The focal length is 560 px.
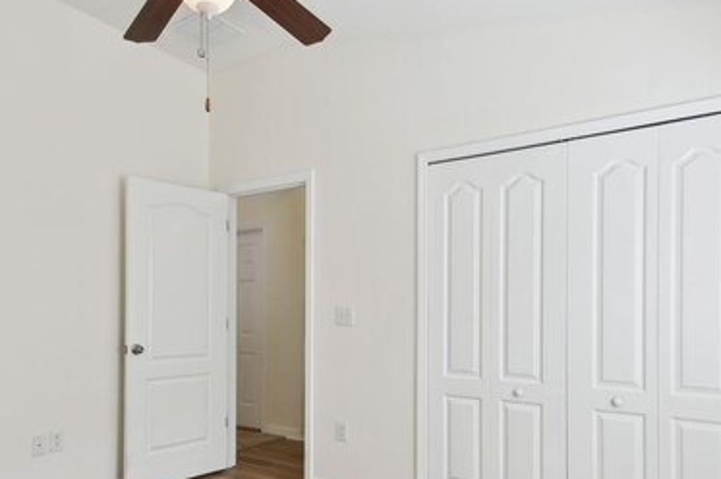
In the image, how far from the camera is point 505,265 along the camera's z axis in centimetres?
302

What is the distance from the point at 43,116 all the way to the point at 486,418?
3059 mm

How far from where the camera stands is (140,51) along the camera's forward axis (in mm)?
3863

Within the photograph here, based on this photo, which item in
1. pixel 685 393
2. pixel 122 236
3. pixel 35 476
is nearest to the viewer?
pixel 685 393

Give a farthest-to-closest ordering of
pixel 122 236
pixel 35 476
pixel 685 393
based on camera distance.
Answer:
pixel 122 236 → pixel 35 476 → pixel 685 393

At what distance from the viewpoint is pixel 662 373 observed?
258 cm

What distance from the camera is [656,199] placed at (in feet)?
8.77

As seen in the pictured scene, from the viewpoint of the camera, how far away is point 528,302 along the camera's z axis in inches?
116

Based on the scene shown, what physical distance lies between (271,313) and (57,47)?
9.75 ft

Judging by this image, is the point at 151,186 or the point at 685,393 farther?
the point at 151,186

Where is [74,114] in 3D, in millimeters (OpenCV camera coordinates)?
(-1761, -755, 3425)

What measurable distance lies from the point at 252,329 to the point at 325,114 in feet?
8.63

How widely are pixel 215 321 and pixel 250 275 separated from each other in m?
1.65

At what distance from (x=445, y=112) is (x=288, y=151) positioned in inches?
44.9

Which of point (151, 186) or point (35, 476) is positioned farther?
point (151, 186)

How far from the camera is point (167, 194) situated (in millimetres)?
3774

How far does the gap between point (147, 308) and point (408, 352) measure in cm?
172

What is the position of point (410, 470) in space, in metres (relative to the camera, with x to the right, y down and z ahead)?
(0.29, 1.35, 3.19)

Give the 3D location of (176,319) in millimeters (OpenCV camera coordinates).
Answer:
(-1265, 557, 3746)

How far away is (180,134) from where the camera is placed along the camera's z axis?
4.13m

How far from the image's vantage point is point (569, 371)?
2.79m

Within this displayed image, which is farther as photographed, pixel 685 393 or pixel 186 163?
pixel 186 163

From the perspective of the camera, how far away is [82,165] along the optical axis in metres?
3.44
